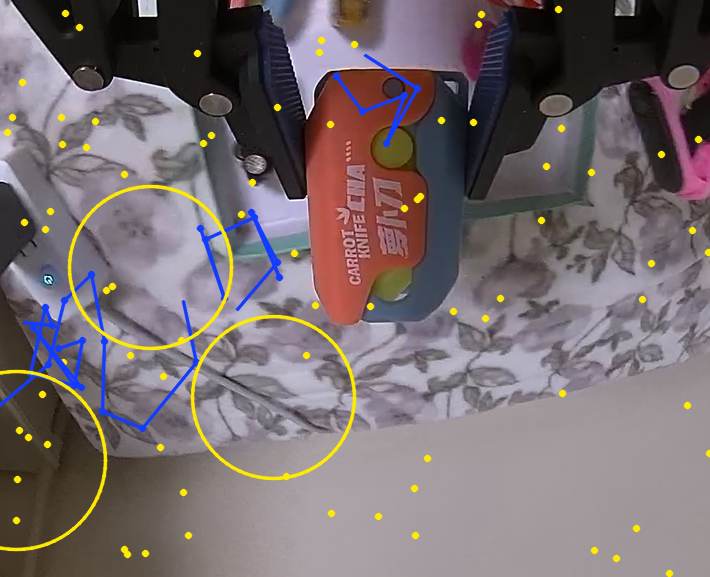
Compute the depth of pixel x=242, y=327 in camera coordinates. 12.6 inches
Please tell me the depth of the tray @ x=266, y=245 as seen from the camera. 10.3 inches
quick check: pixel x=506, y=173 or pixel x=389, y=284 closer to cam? pixel x=389, y=284
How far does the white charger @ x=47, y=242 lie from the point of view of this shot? 9.0 inches
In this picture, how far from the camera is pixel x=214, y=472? 15.8 inches
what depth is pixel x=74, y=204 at 9.6 inches
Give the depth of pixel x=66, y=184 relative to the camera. 9.3 inches
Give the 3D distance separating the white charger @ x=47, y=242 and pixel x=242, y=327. 6.1 inches
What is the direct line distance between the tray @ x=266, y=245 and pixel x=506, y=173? 6.4 inches
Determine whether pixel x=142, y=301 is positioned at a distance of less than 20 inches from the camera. yes
